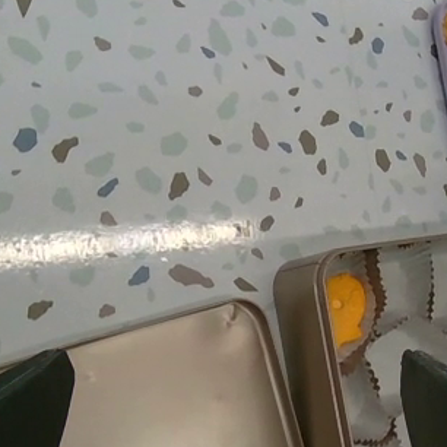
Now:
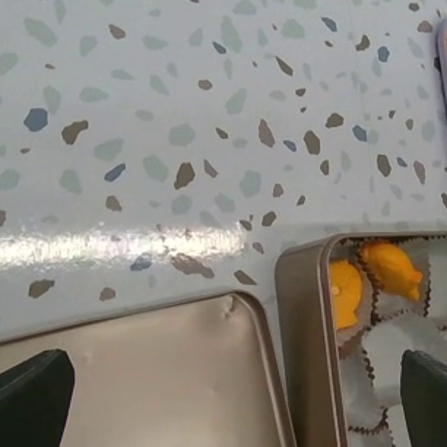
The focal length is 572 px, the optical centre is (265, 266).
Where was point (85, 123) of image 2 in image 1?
[75, 139]
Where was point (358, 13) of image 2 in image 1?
[350, 5]
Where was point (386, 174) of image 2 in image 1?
[385, 169]
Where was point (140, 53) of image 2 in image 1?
[127, 63]
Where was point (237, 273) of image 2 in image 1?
[237, 281]
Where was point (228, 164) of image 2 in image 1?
[223, 170]
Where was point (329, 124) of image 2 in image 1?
[324, 122]
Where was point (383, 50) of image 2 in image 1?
[377, 41]
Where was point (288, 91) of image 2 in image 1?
[281, 91]
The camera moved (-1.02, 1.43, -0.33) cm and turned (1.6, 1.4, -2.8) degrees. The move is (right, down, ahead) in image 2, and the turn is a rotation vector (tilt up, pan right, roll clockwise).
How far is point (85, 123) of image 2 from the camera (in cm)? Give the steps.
Same point in image 1: (75, 139)
Lens distortion: small
Corrected for the turn = (75, 139) rotated by (-1.6, -1.4, 2.8) degrees = (67, 145)
Disparity in y = 145 - 123 = 22 px
Pixels from centre = 145 - 266 = -121 px
Depth = (focal length * move down - pixels from centre * move ahead) / disparity = (572 * 1.43 - (-121) * (-0.33)) / 22 = (817.96 - 39.93) / 22 = 778.03 / 22 = 35.4 cm
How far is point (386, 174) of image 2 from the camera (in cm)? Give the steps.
Same point in image 1: (385, 169)
Lens distortion: small
Corrected for the turn = (385, 169) rotated by (-1.6, -1.4, 2.8) degrees = (374, 191)
Disparity in y = 191 - 174 = 17 px
Pixels from centre = 191 - 266 = -75 px
Depth = (focal length * move down - pixels from centre * move ahead) / disparity = (572 * 1.43 - (-75) * (-0.33)) / 17 = (817.96 - 24.75) / 17 = 793.21 / 17 = 46.7 cm
